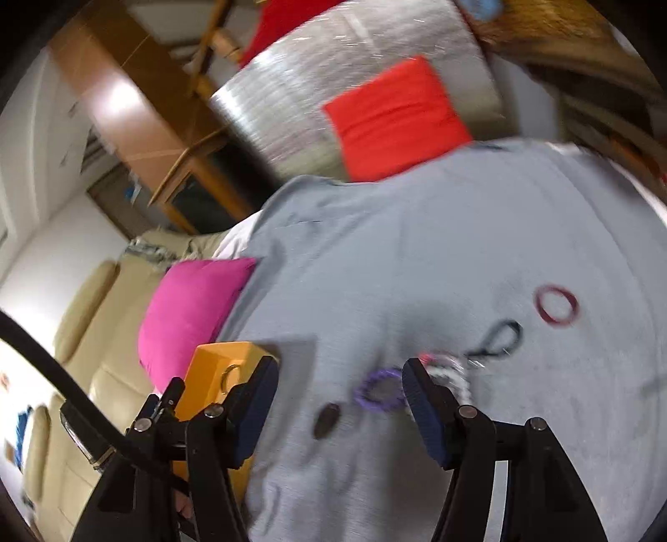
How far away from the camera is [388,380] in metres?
0.28

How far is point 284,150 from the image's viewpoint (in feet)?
3.09

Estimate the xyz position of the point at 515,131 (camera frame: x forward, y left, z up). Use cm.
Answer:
(65.1, -68.1, 61.2)

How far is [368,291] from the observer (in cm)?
38.9

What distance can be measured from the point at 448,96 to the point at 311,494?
3.278ft

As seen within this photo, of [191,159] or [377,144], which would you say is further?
[191,159]

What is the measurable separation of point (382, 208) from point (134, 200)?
475.4 cm

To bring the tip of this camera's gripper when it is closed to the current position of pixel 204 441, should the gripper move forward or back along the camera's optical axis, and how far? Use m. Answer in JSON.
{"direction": "back", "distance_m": 0.071}

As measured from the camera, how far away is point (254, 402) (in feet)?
0.27

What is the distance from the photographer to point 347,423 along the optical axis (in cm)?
27.2

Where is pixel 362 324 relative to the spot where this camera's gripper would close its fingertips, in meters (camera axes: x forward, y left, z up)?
(0.226, -0.034, -0.008)

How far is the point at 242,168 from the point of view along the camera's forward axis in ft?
3.18

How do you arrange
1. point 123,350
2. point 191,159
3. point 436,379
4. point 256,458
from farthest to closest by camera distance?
point 191,159 > point 123,350 > point 256,458 > point 436,379

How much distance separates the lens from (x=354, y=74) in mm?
644

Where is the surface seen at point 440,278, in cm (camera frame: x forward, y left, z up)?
(32.6, -14.1, 1.9)

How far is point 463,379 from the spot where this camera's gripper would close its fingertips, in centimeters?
17.1

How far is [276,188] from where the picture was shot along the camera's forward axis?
3.602 feet

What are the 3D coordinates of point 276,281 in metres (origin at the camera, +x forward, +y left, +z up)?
(0.584, 0.140, 0.027)

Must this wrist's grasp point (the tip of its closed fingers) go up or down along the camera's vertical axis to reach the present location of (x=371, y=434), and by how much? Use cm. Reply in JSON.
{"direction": "down", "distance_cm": 11.8}

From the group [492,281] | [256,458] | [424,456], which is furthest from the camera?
[256,458]

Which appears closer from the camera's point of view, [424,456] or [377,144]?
[424,456]

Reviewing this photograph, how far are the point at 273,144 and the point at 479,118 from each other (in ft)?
2.68

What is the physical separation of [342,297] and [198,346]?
0.31 meters

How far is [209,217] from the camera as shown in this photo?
1.02 metres

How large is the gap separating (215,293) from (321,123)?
2.440 ft

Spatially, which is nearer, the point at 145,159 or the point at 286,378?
the point at 286,378

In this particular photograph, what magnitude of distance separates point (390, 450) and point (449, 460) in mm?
197
